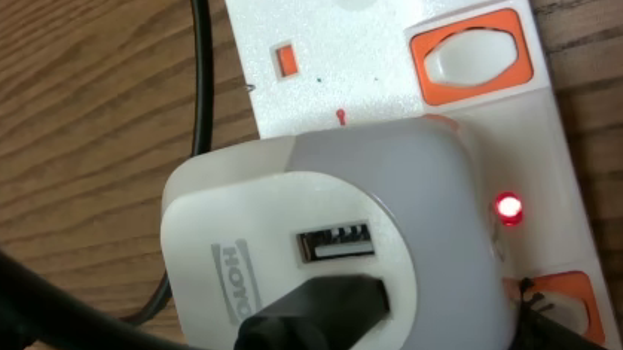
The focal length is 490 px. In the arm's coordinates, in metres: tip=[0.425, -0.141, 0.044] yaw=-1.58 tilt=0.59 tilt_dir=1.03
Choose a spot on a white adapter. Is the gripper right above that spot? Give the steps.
White adapter: at (295, 209)
Spot straight below the gripper: (254, 324)
Error right in the picture ≈ 0.010 m
Error up in the picture ≈ 0.025 m
Picture right, in the arm's axes = (cos(yaw), sin(yaw)) = (cos(-1.58), sin(-1.58)) = (-0.009, -1.000)
Picture up, in the arm's axes = (-sin(yaw), cos(yaw)) = (1.000, -0.009)
Move = error right × picture right + error up × picture up = 0.010 × (-0.009, -1.000) + 0.025 × (1.000, -0.009) = (0.025, -0.010) m
New position = tip + move = (0.425, -0.141) + (0.025, -0.010) = (0.450, -0.151) m
Distance to move = √(0.025² + (-0.010)²) = 0.027 m
Lined up (within 0.02 m)? 0.027 ≥ 0.02, so no
